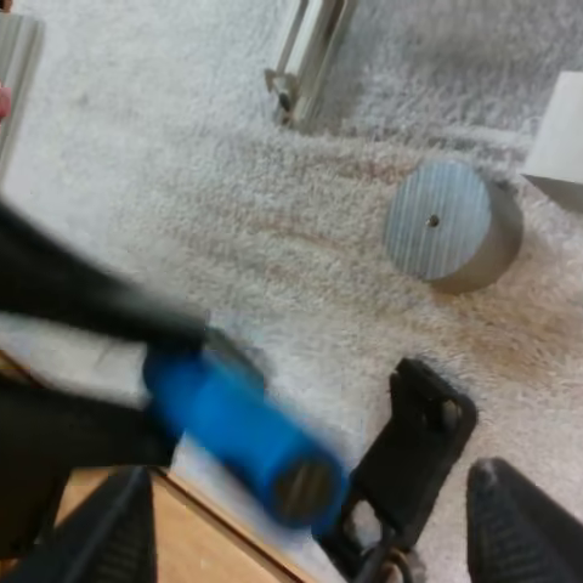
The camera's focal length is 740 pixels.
Query: distance from camera to the round grey metal disc near column 447, row 224?
(A) 202 mm
(B) 298 mm
(C) 137 mm
Result: B
Query: Does the round grey metal disc near column 447, row 224 have a width larger than 30 mm?
(A) Yes
(B) No
Result: A
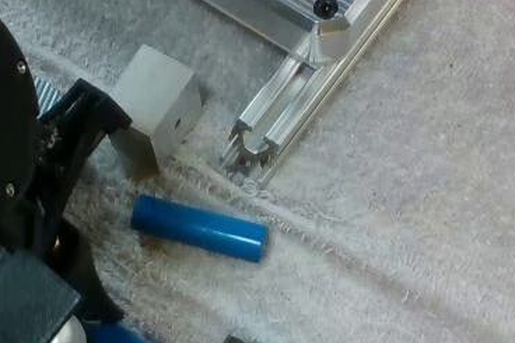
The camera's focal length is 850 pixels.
Query: distance from camera to the small grey block near column 158, row 105?
(A) 820 mm
(B) 389 mm
Result: B
Query: Does the loose blue cylinder near column 198, row 228 have a width larger than 30 mm?
(A) Yes
(B) No
Result: B
